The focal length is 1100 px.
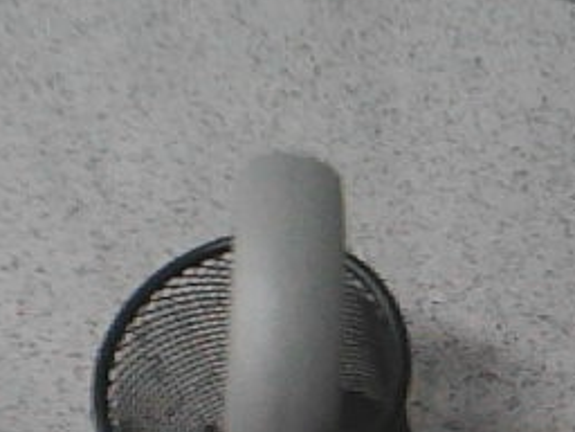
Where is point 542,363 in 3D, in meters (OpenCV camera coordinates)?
(0.091, 0.053, 0.394)

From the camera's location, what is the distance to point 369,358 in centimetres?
31.5

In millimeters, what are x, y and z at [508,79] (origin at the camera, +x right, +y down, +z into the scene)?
(95, -58, 476)

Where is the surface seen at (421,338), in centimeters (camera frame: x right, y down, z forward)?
(5.0, 4.6, 40.9)

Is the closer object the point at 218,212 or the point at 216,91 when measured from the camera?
the point at 218,212

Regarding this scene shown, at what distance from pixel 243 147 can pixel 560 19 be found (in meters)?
0.152

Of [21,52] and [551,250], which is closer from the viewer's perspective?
[551,250]

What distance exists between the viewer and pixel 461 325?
0.409 m

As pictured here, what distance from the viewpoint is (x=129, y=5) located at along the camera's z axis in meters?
0.550

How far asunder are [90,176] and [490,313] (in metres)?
0.188

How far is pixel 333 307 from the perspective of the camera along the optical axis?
0.313ft

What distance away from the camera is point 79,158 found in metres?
0.495

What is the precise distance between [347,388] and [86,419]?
0.136 metres

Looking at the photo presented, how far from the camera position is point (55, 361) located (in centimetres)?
43.2

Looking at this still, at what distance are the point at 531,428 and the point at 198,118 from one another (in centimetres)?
20.6

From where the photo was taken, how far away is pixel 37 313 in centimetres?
44.7

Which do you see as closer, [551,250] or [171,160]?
[551,250]

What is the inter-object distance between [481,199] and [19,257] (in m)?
0.195

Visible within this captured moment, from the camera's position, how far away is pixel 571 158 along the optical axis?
44.5cm

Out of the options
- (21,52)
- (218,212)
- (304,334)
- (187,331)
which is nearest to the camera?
(304,334)

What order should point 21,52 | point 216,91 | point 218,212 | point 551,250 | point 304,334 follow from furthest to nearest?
point 21,52
point 216,91
point 218,212
point 551,250
point 304,334

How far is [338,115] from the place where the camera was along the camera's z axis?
0.481 m
